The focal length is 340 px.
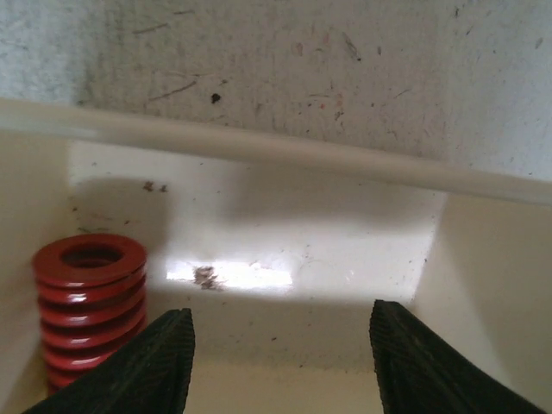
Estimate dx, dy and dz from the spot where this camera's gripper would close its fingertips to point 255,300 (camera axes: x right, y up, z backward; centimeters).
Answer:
(-0.7, -0.2, -2.9)

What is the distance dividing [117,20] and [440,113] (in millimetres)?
101

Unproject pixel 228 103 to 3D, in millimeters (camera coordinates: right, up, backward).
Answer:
(-13, 31, -101)

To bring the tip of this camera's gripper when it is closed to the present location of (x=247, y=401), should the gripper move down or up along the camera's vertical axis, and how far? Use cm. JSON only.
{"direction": "down", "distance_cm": 3.8}

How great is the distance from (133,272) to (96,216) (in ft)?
0.081

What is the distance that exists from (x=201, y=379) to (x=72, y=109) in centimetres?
10.2

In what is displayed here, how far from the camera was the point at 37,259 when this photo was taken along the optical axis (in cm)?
9.3

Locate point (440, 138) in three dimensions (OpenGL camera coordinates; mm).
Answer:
(56, 22, -112)

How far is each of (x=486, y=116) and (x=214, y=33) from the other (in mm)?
92

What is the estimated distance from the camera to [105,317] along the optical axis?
0.095 metres

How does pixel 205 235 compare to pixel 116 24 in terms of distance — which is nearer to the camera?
pixel 116 24

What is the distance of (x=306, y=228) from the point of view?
11.7cm

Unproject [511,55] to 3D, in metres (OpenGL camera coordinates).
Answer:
(0.076, 0.048, -0.105)

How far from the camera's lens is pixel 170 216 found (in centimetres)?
11.0

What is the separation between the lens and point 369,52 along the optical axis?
101 mm

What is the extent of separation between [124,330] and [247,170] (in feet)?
0.202

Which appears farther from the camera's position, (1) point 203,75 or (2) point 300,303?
(2) point 300,303

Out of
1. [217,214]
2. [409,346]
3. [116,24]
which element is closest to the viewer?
[409,346]

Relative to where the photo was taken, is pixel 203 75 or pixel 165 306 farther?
pixel 165 306

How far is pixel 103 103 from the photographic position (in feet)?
0.321

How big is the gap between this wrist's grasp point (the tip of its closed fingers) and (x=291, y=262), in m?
0.029

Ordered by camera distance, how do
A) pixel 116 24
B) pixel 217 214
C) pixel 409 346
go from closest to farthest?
pixel 409 346
pixel 116 24
pixel 217 214

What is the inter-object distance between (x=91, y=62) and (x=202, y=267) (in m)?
0.072

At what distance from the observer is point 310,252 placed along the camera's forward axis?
120mm

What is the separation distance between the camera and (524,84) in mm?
109

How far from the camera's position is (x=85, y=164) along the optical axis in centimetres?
10.3

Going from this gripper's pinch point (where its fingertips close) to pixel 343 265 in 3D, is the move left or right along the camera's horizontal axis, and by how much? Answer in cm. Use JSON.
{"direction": "right", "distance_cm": 2.5}
